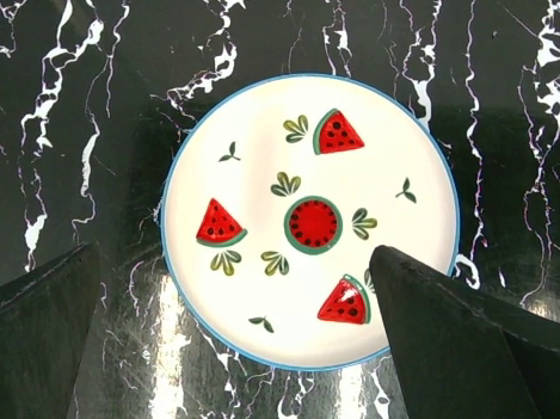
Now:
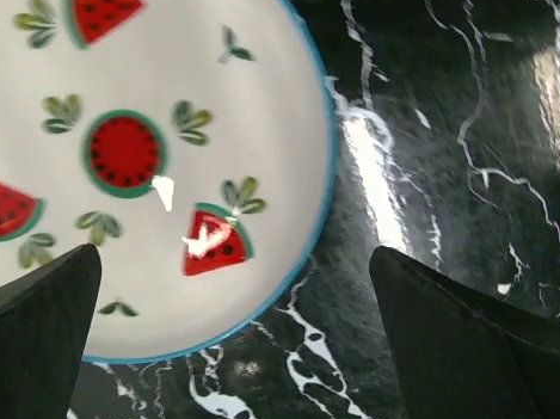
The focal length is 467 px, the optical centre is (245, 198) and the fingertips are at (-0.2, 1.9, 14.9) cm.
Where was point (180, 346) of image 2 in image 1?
[291, 363]
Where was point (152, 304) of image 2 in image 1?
[286, 329]
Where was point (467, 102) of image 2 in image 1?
[533, 280]
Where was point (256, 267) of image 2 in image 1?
[366, 332]
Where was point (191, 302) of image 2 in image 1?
[313, 338]
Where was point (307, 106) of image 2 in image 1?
[440, 242]
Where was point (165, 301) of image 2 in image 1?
[296, 330]
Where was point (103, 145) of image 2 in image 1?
[302, 213]
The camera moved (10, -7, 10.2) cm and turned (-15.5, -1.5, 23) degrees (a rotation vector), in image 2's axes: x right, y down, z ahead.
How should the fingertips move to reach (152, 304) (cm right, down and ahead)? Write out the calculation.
Same point in image 1: (286, 329)
Lens distortion: small
Without the rotation = (286, 329) rotated by (15.5, 1.5, -23) degrees = (319, 175)
Disparity in x = 319 - 152 = 167 px
Pixels from centre = 319 - 245 = 74 px
Depth = (focal length * move right - pixels from centre * move ahead) / disparity = (467 * 10 - 74 * 10.2) / 167 = (4670 - 754.8) / 167 = 3915.2 / 167 = 23.4 cm
Right of the camera = (x - centre x) * depth / focal length = (152 - 245) * 23.4 / 467 = -4.7 cm
Down from the camera = (y - centre y) * depth / focal length = (304 - 198) * 23.4 / 467 = 5.3 cm
From the fingertips = (right, down, depth) - fingertips = (-4.7, 5.3, 23.4) - (-0.2, 1.9, 14.9) = (-4.5, 3.4, 8.5) cm
Between the fingers? no
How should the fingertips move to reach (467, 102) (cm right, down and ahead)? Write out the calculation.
Same point in image 1: (533, 280)
Lens distortion: small
Without the rotation = (533, 280) rotated by (15.5, 1.5, -23) degrees = (541, 30)
Disparity in x = 541 - 467 = 74 px
Pixels from centre = 541 - 245 = 296 px
Depth = (focal length * move right - pixels from centre * move ahead) / disparity = (467 * 10 - 296 * 10.2) / 74 = (4670 - 3019.2) / 74 = 1650.8 / 74 = 22.3 cm
Right of the camera: about 10.7 cm
Down from the camera: about -4.7 cm
From the fingertips = (right, down, depth) - fingertips = (10.7, -4.7, 22.3) - (-0.2, 1.9, 14.9) = (10.9, -6.6, 7.4) cm
Between the fingers? no
